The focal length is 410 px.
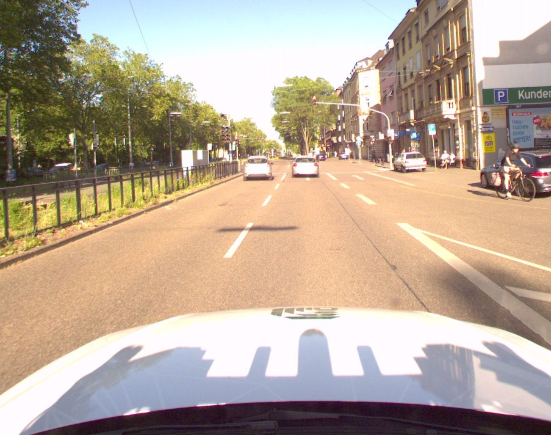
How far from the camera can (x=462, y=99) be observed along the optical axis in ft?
89.0

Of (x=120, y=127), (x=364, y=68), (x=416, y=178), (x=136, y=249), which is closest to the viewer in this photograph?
(x=136, y=249)

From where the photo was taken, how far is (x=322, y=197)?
45.5 ft

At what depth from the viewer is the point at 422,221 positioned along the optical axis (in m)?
8.98

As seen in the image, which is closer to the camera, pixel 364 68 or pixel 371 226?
pixel 371 226

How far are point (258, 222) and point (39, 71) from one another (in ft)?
94.0

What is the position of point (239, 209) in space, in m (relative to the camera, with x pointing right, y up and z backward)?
(-0.96, 0.26, -11.62)

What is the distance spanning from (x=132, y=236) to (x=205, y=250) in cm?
207

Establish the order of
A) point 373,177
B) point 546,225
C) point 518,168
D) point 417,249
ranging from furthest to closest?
point 373,177 → point 518,168 → point 546,225 → point 417,249

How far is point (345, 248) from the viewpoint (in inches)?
267

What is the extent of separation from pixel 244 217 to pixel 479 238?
5309 millimetres

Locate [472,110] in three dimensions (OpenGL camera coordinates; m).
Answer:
(13.12, 6.99, -25.82)

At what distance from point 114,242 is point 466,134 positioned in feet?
85.6

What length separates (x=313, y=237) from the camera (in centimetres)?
764

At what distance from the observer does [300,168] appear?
84.6ft

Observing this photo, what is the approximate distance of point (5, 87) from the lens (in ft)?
95.2

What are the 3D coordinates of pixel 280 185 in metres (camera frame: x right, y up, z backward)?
(0.29, 1.59, -19.87)

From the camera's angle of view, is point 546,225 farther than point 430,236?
Yes

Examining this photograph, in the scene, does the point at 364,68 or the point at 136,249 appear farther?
the point at 364,68

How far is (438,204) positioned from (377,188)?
5.26m

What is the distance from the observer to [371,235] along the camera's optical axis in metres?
7.72

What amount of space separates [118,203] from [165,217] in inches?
97.4

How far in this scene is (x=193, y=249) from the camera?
696 cm
